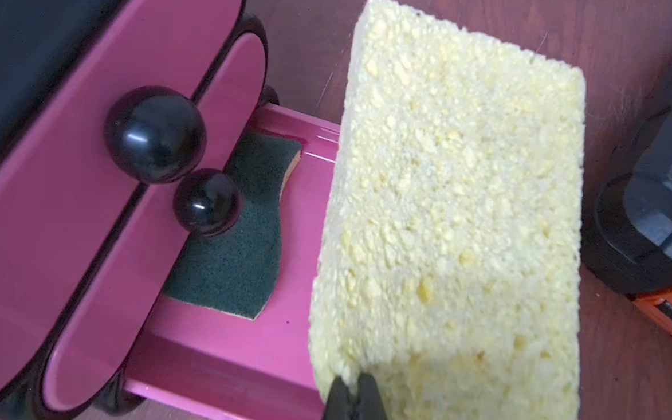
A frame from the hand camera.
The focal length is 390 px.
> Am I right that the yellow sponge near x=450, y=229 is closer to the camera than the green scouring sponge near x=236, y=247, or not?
yes
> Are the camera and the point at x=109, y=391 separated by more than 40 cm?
no
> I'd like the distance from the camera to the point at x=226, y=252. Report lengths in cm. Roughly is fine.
Roughly 24 cm from the viewpoint.
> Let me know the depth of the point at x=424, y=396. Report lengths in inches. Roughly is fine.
I'd estimate 4 in.
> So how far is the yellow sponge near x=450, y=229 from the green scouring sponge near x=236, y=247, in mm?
They're about 168 mm apart.
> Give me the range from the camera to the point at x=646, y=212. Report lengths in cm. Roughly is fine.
Depth: 21 cm.
